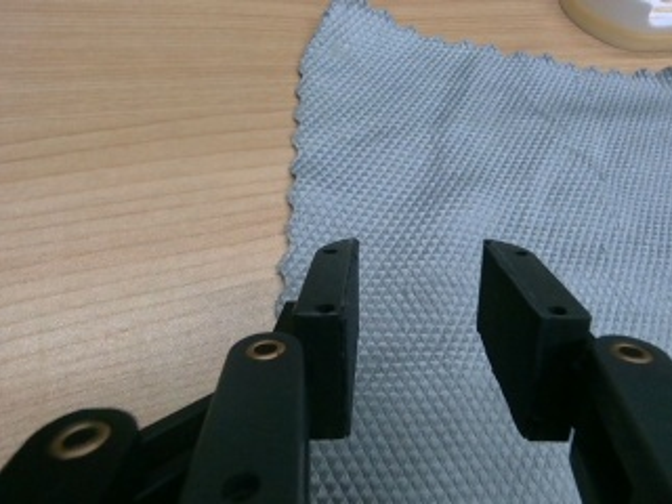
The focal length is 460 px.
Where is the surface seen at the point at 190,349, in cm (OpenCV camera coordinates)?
(-3.9, 2.6, 12.5)

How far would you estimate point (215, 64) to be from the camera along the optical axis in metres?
0.19

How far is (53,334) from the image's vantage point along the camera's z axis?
0.12 meters

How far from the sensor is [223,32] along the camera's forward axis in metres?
0.20

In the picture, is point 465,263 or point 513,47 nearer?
point 465,263

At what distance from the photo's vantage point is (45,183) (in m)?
0.15

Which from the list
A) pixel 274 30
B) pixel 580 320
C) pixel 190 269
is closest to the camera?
pixel 580 320

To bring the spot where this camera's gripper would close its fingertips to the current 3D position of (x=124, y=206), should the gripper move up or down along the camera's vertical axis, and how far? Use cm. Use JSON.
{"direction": "up", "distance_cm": 2.2}

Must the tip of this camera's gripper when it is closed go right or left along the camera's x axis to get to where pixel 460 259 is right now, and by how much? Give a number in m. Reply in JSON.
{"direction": "right", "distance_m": 0.023}

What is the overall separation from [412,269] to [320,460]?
0.207 feet

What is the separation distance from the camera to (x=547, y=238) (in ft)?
0.54

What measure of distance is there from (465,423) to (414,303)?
0.124 ft

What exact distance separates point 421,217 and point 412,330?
0.04 meters

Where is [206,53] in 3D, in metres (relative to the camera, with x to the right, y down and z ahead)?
(-0.052, -0.081, 0.190)

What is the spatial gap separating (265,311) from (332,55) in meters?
0.12

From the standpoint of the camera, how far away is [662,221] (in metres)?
0.17

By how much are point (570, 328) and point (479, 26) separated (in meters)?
0.21

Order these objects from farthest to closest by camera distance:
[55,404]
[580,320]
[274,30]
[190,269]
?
[274,30], [190,269], [55,404], [580,320]

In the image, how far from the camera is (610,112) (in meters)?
0.21

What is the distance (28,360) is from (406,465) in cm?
9.9

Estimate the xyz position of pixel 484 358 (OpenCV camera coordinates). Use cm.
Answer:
(4.5, 3.2, 13.6)

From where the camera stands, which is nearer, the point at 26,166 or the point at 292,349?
the point at 292,349

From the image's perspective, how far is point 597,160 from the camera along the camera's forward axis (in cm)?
18.8

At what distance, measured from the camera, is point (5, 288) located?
128 millimetres

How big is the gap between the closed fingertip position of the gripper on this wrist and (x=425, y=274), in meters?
0.04

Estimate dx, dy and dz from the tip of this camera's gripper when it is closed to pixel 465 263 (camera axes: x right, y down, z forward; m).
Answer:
(0.024, -0.004, 0.040)
